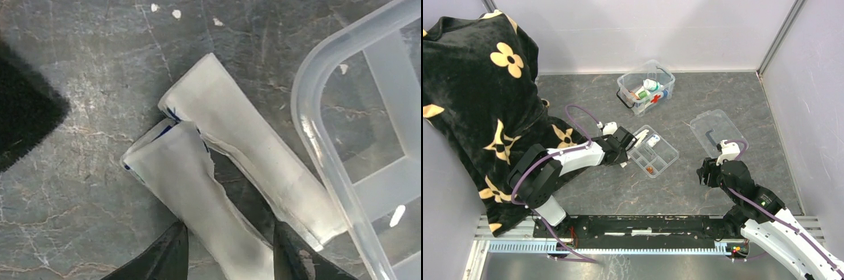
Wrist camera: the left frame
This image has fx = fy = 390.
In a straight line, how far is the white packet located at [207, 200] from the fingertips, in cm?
1.7
